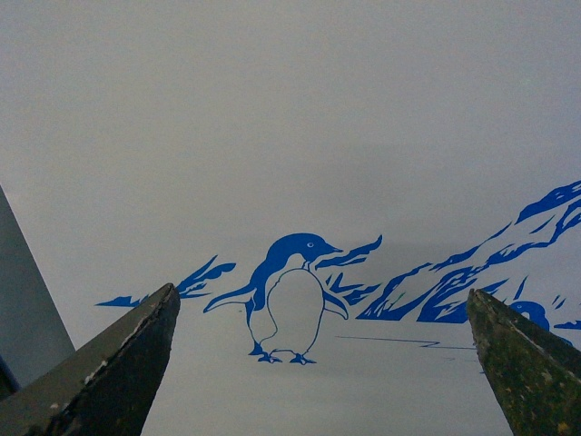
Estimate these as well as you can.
side offset from the gripper to the fridge at (x=273, y=110): left: 0.018m
fingertip-to-penguin at (x=288, y=295) distance: 0.161m
the fridge at (x=273, y=110) depth: 0.196m
